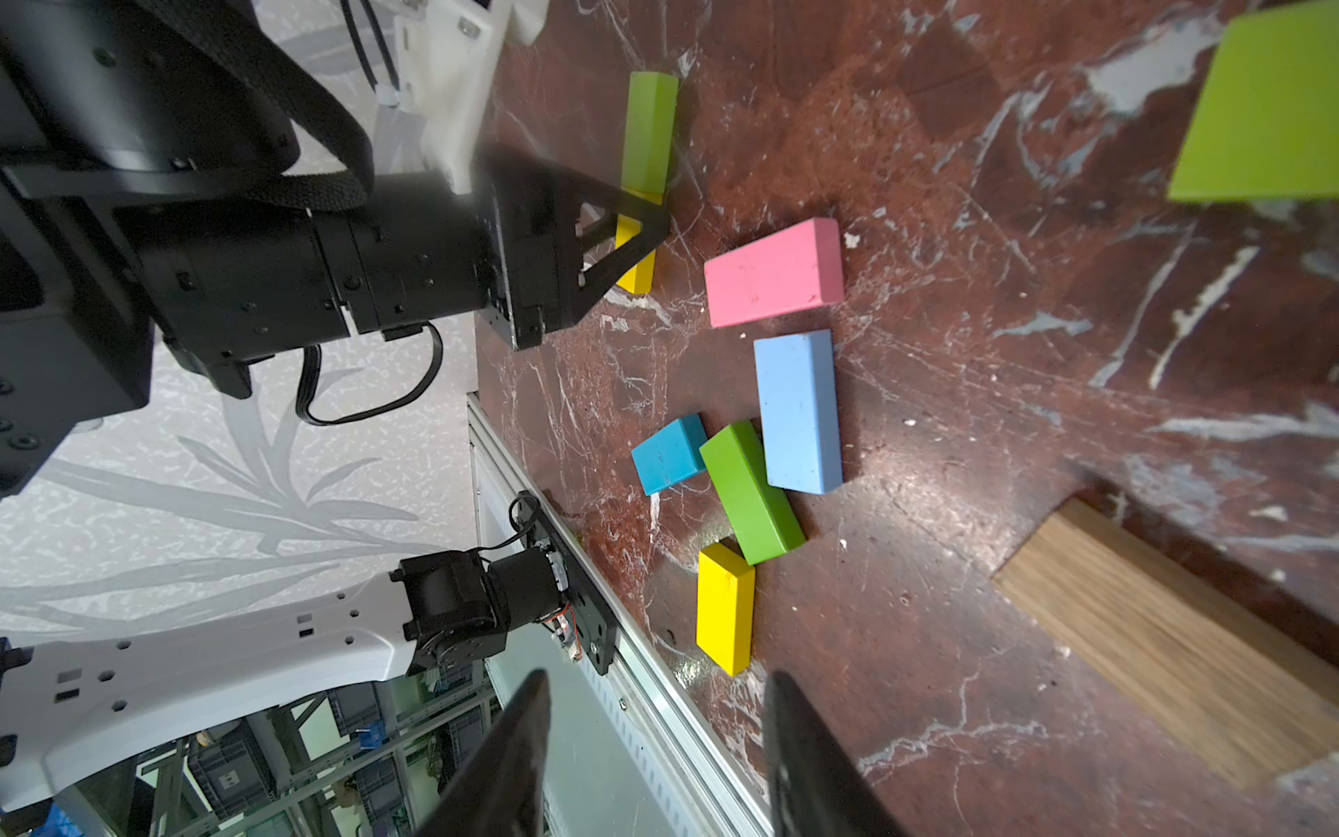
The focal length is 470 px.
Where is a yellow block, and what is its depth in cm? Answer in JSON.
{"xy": [722, 570], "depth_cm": 24.7}
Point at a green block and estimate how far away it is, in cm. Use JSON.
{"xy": [755, 503], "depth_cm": 21.8}
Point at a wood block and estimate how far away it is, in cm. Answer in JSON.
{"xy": [1174, 672], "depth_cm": 11.3}
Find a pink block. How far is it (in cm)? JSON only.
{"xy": [774, 277], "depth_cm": 18.7}
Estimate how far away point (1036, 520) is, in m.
0.143
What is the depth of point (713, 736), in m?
0.310
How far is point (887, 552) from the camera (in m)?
0.185
